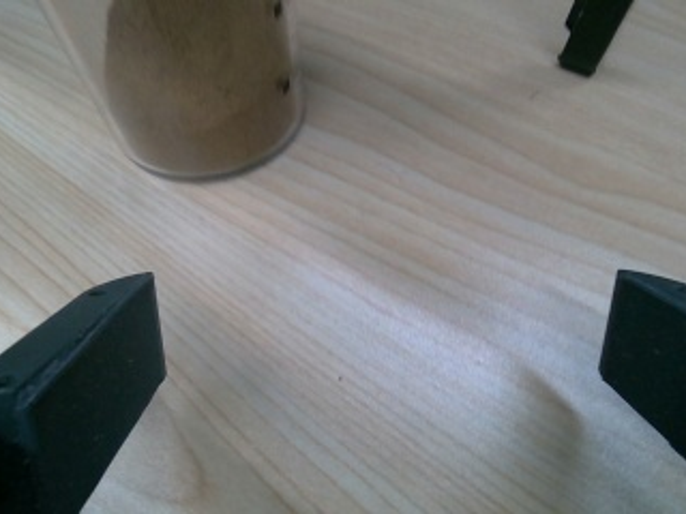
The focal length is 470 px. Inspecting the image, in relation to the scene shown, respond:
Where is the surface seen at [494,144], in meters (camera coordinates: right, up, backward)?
(0.047, 0.035, -0.146)

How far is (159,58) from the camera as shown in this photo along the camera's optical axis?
102mm

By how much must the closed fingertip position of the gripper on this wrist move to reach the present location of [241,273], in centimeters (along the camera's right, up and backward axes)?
(-3.4, 0.2, -0.9)

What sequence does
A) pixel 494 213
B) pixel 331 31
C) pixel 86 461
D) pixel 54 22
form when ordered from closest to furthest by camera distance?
pixel 86 461 → pixel 54 22 → pixel 494 213 → pixel 331 31

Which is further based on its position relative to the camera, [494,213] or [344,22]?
[344,22]

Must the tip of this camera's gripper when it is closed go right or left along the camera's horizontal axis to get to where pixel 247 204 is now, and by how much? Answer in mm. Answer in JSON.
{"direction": "left", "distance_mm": 35}

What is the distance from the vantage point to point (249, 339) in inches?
4.43

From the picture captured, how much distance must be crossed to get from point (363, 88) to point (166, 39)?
7.6cm

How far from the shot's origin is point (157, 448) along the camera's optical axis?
10.0 cm

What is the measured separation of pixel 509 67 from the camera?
16.5 centimetres

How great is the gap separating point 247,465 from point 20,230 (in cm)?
9.2

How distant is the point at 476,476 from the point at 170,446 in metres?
0.066

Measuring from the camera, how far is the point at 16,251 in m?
0.125

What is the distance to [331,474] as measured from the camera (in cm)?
9.7

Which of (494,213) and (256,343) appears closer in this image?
(256,343)

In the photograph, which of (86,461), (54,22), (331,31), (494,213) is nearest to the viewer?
(86,461)

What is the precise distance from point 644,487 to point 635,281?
0.049 meters

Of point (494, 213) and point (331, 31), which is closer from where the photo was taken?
point (494, 213)

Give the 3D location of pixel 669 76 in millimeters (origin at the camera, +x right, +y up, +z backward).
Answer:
(114, 63, -163)

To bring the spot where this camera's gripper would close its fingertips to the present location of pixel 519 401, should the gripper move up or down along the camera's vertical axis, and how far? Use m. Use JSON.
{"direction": "down", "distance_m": 0.026}

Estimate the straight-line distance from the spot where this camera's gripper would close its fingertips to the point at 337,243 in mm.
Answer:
20

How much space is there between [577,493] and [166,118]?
0.127 m

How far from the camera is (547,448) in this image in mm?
100

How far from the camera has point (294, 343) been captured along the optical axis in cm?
11.2

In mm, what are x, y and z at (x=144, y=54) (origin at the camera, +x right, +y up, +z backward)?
(-43, 44, -101)

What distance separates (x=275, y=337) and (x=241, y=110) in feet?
0.194

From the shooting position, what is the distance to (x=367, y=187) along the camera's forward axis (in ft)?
0.448
